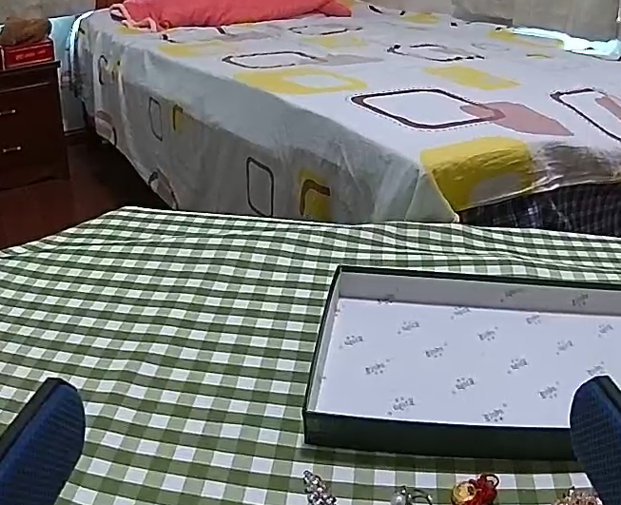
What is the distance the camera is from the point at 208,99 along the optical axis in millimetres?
1242

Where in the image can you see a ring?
[410,501]

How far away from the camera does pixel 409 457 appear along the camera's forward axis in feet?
1.334

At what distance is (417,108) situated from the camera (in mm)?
988

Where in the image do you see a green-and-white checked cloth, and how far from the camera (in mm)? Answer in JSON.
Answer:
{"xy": [158, 366], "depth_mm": 494}

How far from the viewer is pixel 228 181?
121.8cm

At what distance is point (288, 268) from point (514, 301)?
0.245 meters

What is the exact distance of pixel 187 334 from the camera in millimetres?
535

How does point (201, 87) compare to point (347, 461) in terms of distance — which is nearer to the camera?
point (347, 461)

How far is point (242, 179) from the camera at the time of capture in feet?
3.831

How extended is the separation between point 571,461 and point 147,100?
1441mm

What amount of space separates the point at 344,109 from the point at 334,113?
0.089 feet

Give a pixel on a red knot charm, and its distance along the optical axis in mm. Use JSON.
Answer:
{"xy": [472, 501], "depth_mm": 354}

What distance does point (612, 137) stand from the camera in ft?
3.507

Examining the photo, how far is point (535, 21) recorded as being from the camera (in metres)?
1.982

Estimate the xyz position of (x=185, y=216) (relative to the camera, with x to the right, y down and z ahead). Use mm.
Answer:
(-173, -49, 804)

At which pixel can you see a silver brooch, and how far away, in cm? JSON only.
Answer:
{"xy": [319, 494], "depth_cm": 37.1}

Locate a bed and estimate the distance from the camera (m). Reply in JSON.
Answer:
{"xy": [386, 102], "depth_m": 1.024}

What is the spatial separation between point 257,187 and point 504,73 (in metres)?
0.695

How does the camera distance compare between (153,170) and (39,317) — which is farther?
(153,170)

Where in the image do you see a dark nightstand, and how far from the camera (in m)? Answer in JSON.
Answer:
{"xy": [9, 125], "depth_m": 1.997}

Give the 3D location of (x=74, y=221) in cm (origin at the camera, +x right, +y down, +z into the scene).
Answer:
(-80.1, -10.0, 187.9)

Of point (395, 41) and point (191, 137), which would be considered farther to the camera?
point (395, 41)
